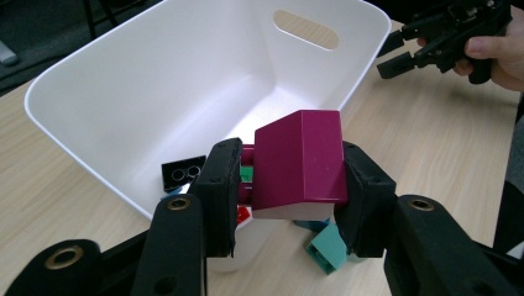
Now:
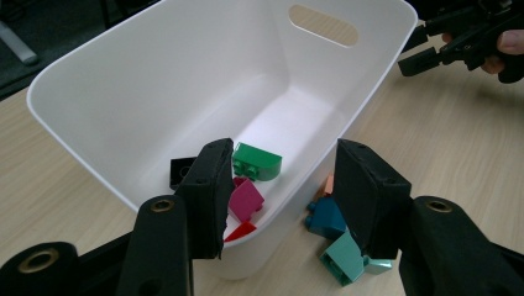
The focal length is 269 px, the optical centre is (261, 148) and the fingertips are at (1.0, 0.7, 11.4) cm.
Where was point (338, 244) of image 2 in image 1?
[322, 235]
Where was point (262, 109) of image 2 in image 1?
[250, 109]
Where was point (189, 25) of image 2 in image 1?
[180, 29]
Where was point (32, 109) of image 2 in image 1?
[29, 112]
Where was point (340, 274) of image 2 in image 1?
[325, 263]
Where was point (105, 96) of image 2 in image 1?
[100, 98]
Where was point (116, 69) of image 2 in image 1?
[110, 72]
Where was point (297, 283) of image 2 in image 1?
[285, 273]
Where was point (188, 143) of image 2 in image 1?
[179, 144]
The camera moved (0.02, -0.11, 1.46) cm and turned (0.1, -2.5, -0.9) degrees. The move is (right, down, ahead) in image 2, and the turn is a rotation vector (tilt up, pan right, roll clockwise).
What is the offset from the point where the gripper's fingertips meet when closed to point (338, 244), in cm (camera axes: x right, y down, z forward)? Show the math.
Same point in image 1: (322, 235)
Lens distortion: small
Corrected for the turn = (322, 235) rotated by (-0.1, 2.5, 0.9) degrees = (333, 238)
Disparity in y = 238 - 244 = -6 px, too small to triangulate
Depth by eye ≈ 22.7 cm
Right of the camera = (x - centre x) · depth / focal length = (338 - 261) · 22.7 / 269 = 6.5 cm
Down from the camera = (y - centre y) · depth / focal length = (244 - 148) · 22.7 / 269 = 8.1 cm
Offset = (right, down, depth) - fingertips = (6.5, 8.1, 22.7) - (1.0, 0.7, 11.4) = (5.5, 7.4, 11.3) cm
If I closed now, would that point be between the fingertips? no
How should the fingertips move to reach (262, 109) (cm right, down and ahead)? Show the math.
Same point in image 1: (250, 109)
Lens distortion: small
Corrected for the turn = (250, 109) rotated by (-0.1, 2.5, 0.9) degrees = (262, 109)
Disparity in x = 262 - 262 = 0 px, too small to triangulate
Depth by eye ≈ 34.4 cm
Right of the camera = (x - centre x) · depth / focal length = (262 - 261) · 34.4 / 269 = 0.1 cm
Down from the camera = (y - centre y) · depth / focal length = (109 - 148) · 34.4 / 269 = -5.0 cm
Offset = (right, down, depth) - fingertips = (0.1, -5.0, 34.4) - (1.0, 0.7, 11.4) = (-0.9, -5.7, 23.0) cm
If I closed now, would that point be between the fingertips? no
